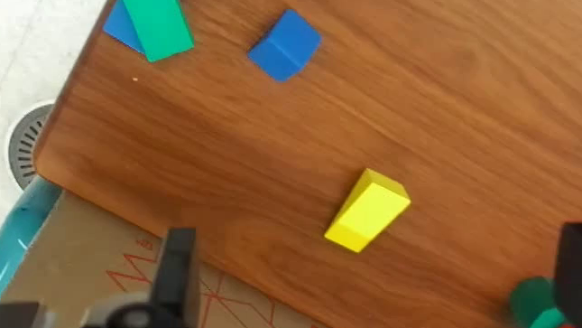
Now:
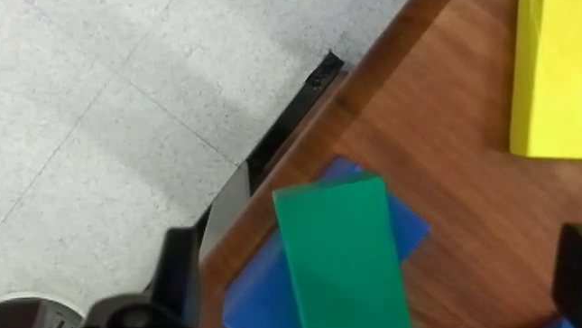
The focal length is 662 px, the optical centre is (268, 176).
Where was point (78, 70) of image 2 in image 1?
out of view
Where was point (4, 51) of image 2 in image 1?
out of view
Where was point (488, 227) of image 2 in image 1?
out of view
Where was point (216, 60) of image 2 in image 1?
out of view
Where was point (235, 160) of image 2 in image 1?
out of view
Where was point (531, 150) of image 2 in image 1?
out of view
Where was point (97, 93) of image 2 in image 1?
out of view
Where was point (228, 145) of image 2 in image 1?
out of view
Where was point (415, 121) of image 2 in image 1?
out of view
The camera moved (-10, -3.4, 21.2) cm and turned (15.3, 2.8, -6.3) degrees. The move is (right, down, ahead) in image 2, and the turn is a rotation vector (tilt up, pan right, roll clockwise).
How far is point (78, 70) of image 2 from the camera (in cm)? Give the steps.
In image 1: out of view, so can't triangulate
Depth by eye ≈ 95.6 cm
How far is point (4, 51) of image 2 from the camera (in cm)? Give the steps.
In image 1: out of view, so can't triangulate
Depth by eye ≈ 95.1 cm
